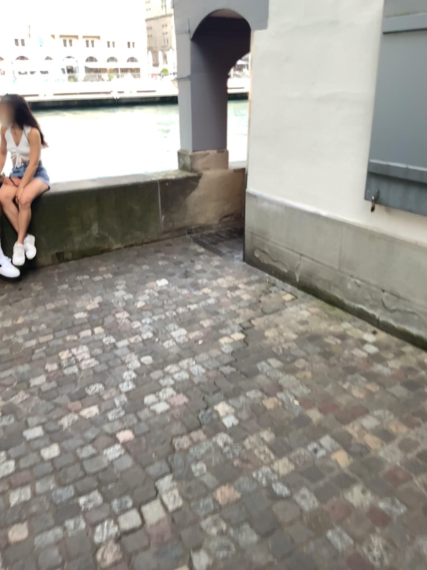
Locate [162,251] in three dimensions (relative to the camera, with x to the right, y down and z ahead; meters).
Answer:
(-0.51, -0.28, 4.79)

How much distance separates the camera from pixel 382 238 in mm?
3062

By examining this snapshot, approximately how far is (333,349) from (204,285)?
137 centimetres

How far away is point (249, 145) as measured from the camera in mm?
4160

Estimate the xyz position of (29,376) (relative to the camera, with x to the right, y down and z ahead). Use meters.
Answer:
(-1.12, 0.59, 2.87)

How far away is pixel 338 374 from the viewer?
271 centimetres

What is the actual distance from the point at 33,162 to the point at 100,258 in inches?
42.9

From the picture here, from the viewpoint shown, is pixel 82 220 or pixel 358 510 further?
pixel 82 220

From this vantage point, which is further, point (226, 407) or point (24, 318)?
point (24, 318)

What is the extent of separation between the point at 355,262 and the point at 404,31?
1459 millimetres

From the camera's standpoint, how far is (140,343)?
3.15m

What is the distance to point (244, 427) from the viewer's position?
232 cm

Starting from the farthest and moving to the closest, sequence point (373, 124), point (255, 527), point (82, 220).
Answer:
1. point (82, 220)
2. point (373, 124)
3. point (255, 527)

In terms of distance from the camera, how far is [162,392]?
2.64 m

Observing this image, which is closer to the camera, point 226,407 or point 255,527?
point 255,527

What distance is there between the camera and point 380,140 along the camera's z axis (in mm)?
2895

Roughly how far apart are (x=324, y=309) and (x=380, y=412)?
4.00 ft

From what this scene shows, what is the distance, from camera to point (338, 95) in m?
3.17

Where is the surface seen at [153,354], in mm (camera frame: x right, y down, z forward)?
(-379, 482, 3018)

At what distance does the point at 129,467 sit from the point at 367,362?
1503 millimetres

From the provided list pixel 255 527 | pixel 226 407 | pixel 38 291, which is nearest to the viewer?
pixel 255 527

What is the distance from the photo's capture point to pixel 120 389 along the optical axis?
2.68 meters

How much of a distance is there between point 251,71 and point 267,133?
1.74 ft
